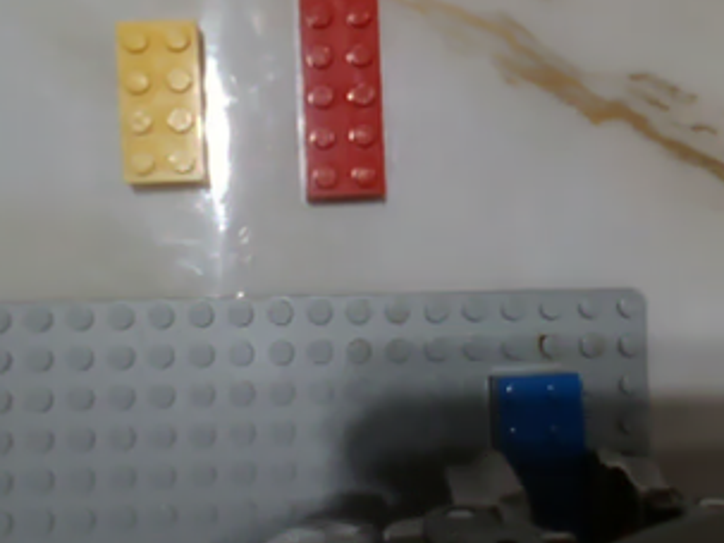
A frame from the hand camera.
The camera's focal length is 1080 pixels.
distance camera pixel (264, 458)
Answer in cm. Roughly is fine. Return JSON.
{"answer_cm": 22}
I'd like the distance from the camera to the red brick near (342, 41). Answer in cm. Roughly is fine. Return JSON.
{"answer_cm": 22}
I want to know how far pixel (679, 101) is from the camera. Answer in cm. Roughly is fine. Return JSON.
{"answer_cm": 23}
